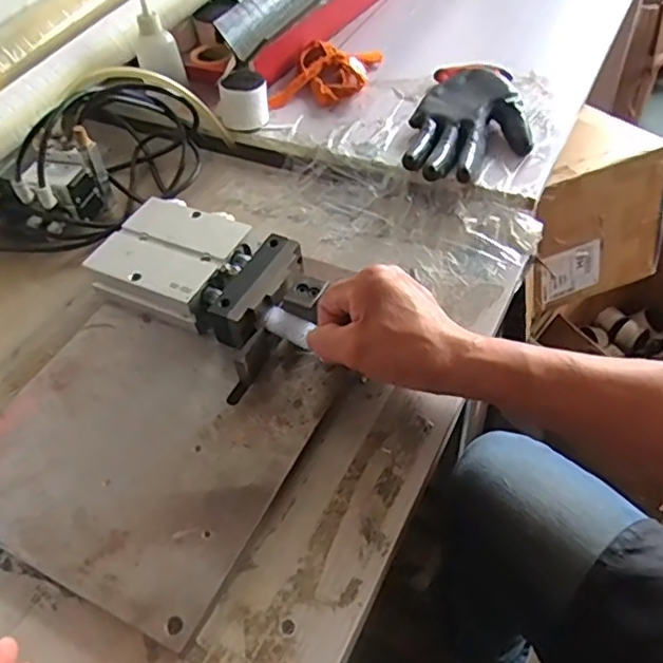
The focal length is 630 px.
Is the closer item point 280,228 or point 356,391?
point 356,391

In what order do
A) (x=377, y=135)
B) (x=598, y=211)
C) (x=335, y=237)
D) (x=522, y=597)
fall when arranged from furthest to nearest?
(x=598, y=211)
(x=377, y=135)
(x=335, y=237)
(x=522, y=597)

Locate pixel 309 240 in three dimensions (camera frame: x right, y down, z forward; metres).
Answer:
(-0.021, -0.087, 0.595)

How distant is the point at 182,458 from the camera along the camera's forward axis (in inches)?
17.19

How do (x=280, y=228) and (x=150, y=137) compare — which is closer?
(x=280, y=228)

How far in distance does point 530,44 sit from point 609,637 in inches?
31.35

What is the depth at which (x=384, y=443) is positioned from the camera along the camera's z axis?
1.455 ft

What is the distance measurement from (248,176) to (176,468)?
0.343 m

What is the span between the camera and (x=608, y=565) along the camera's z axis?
0.494 m

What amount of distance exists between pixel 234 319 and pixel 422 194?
0.246m

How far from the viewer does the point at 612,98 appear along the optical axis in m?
1.633

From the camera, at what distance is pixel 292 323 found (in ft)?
1.563

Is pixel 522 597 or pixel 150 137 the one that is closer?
pixel 522 597

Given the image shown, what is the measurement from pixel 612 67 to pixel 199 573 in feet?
5.433

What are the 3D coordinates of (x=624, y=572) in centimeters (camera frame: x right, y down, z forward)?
(22.7, 18.7, 48.6)

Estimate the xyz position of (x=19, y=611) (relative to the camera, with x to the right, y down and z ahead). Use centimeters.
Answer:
(-19.4, 17.5, 39.0)

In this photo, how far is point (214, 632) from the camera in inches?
14.65

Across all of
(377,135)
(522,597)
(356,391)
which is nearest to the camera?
(356,391)

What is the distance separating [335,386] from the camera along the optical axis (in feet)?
1.543

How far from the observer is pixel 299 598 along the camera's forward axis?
0.380m

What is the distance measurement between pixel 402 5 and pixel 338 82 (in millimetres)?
296

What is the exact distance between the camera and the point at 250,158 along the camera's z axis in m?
0.686

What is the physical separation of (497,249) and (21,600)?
17.75 inches
